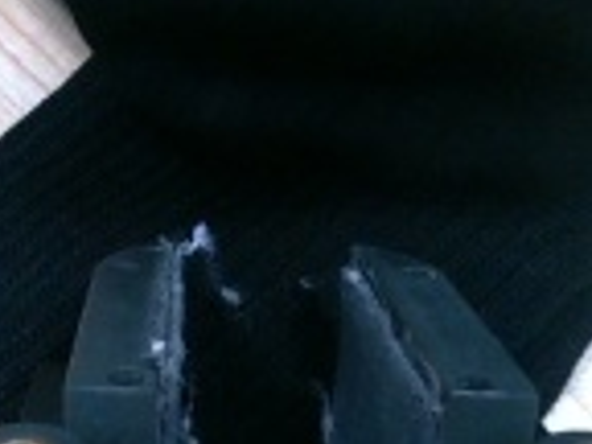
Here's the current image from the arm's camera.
Depth reading at point 6,232 (cm)?
11.0
Point 145,207 is how far from the camera (cm)?
11.5
Which is the more faraway one, point 178,293 or point 351,162?
point 351,162
camera to point 104,158 distance pls
Use cm.
11.8
If I'm looking through this camera, how far away is point 273,121 (cm)?
11.1
